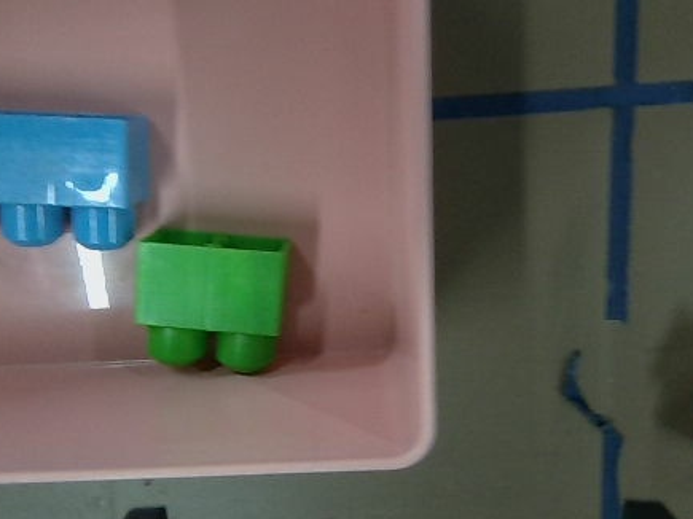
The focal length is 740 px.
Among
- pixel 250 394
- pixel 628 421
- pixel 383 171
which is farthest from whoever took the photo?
pixel 628 421

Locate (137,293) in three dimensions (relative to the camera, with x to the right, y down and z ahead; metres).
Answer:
(-0.089, 0.015, 0.317)

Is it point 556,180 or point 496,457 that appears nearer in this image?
point 556,180

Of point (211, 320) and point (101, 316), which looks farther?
point (101, 316)

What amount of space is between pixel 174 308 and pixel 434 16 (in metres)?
0.170

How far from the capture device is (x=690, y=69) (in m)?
0.326

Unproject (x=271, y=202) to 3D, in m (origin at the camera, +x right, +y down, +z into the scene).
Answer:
(-0.034, -0.026, 0.339)

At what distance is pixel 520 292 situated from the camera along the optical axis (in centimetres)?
34.8

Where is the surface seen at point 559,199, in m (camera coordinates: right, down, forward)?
(0.097, -0.027, 0.339)

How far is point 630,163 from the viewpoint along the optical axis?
1.099 ft

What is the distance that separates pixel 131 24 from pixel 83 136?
0.197 ft

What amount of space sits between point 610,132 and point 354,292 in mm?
136

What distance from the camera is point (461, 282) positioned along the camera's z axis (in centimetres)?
34.8

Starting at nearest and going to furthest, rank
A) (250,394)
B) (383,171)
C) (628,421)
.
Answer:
(250,394) → (383,171) → (628,421)

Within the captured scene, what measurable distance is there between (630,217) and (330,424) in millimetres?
168

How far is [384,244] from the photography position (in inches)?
13.47

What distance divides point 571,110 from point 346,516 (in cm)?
22.4

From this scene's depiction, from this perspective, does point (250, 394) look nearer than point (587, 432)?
Yes

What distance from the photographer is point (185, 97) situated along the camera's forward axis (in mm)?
331

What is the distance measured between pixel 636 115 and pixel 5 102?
0.283 meters

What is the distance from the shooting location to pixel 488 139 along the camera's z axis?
0.334m

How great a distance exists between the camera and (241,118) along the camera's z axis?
332mm

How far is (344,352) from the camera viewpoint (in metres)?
0.353
